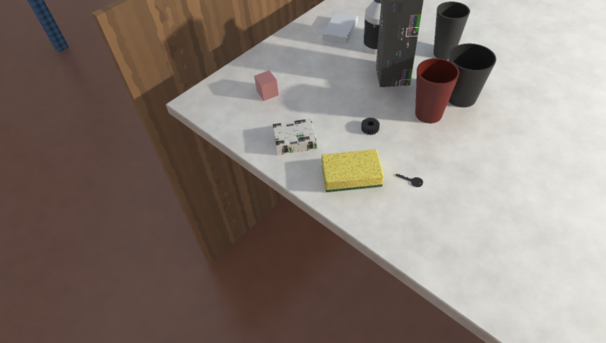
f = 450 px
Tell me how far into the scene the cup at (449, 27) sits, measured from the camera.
39.2 in
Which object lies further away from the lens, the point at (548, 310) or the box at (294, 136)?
The box at (294, 136)
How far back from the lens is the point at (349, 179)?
32.3 in
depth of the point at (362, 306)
65.6 in
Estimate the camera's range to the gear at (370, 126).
36.4 in
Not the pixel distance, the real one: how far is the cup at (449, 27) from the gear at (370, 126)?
11.7 in
